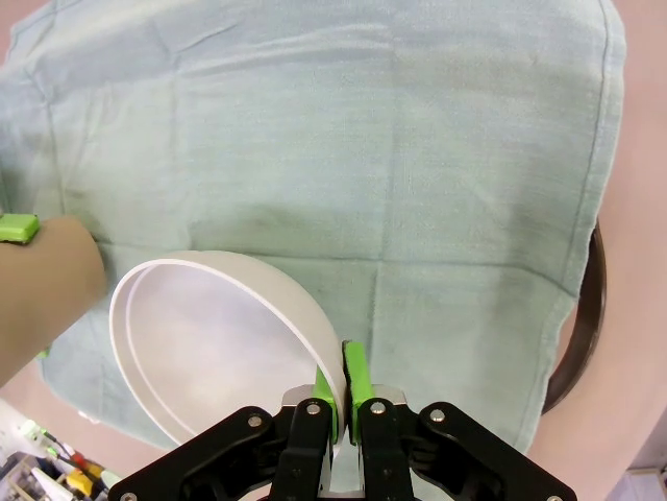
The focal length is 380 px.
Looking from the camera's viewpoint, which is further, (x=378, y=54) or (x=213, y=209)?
(x=213, y=209)

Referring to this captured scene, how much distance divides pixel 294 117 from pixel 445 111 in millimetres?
68

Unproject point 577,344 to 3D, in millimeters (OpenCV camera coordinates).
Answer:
(109, 39, 142)

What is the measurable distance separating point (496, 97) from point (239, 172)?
0.126 meters

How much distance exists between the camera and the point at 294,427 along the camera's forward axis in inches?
3.79

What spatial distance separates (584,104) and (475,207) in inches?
2.65

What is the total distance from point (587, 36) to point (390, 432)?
0.160 m

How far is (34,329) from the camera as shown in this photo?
15.2 cm

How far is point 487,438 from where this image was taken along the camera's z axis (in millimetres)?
88

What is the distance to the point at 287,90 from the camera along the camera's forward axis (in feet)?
0.529

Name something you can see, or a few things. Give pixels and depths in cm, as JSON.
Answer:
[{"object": "mat", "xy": [365, 157], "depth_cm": 16.5}, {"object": "bowl", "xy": [210, 346], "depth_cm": 16.9}]

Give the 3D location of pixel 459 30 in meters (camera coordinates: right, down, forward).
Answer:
(0.051, -0.092, 0.129)

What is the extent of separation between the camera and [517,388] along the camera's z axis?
17.2 cm

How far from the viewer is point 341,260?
181mm

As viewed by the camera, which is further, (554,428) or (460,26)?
(554,428)

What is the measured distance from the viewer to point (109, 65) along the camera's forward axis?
16.9cm

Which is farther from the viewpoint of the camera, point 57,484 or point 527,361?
point 57,484

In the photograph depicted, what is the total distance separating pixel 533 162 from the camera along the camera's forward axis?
0.144 meters
